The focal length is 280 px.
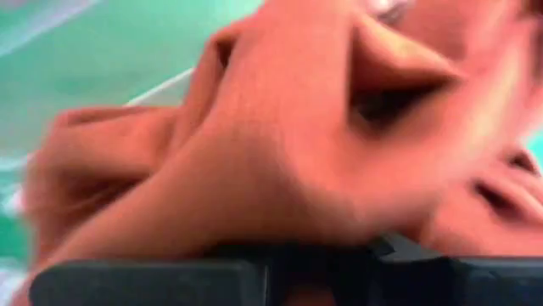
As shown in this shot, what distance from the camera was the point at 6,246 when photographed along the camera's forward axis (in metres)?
0.143

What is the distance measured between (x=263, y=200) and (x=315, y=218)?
0.041ft

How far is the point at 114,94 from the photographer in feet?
0.437

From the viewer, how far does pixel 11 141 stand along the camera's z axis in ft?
0.437

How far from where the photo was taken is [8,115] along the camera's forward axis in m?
0.131

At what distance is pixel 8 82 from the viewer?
0.129 meters

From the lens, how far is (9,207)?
139 millimetres

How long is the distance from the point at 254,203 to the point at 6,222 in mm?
159

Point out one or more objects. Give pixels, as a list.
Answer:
- orange towel [280,136]

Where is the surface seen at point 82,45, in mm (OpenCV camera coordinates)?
(-91, -52, 129)

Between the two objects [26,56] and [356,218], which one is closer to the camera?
[356,218]

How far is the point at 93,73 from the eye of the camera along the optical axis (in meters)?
0.131

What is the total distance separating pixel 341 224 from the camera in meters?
0.063

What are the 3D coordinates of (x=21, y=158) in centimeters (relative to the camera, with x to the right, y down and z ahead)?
(-12.5, 0.2, 13.5)

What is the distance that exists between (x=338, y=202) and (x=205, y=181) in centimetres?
3.0

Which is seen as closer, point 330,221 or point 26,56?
point 330,221
